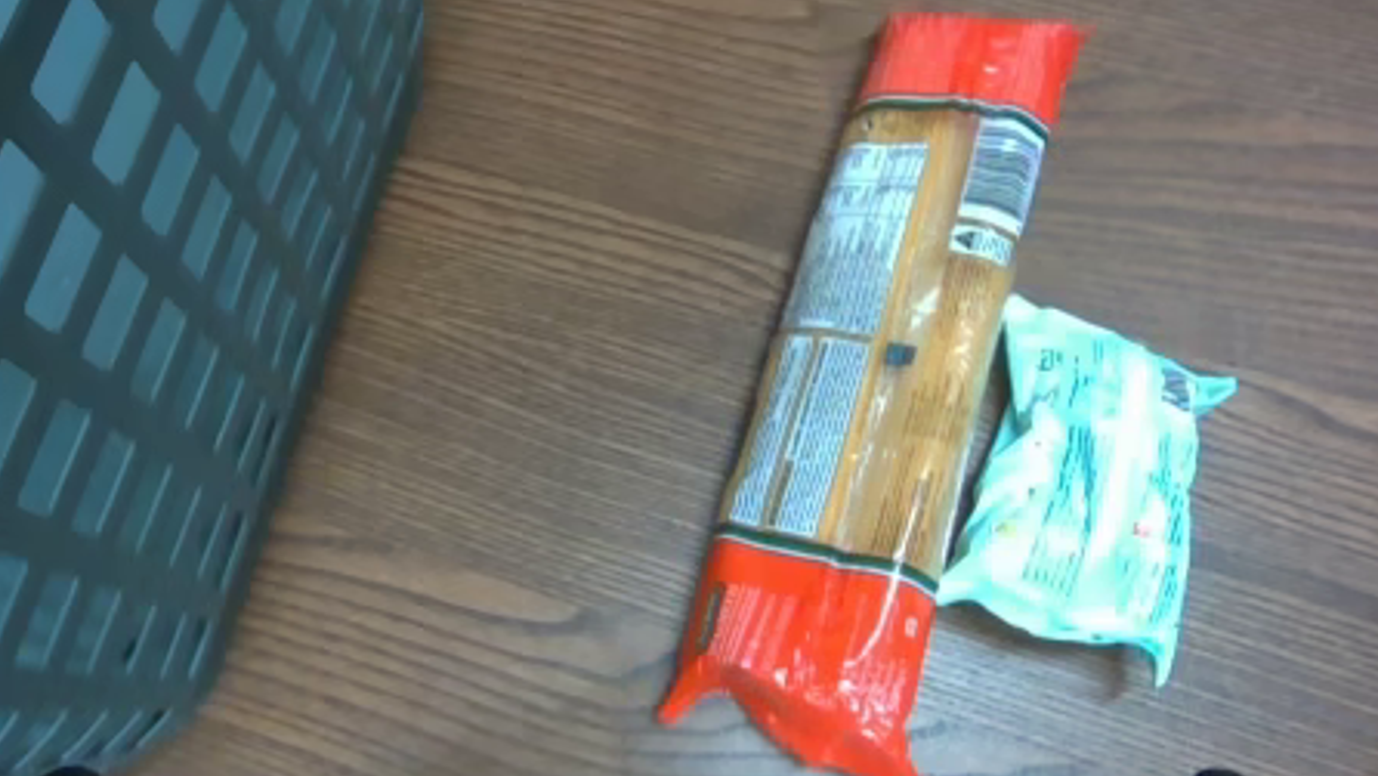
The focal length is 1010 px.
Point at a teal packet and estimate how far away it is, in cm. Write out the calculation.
Location: (1070, 561)
Opposite edges: (987, 467), (1188, 515)
Size in the image = √((1188 - 987)² + (515 - 467)²) = 207 px
Actual size ≈ 6.6 cm
Depth = focal length · actual size / size in the image = 1010 · 6.6 / 207 = 32.2 cm
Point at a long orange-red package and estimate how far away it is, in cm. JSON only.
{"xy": [817, 592], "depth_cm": 32.9}
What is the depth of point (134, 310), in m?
0.241
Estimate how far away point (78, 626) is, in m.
0.255
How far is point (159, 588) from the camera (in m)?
0.296
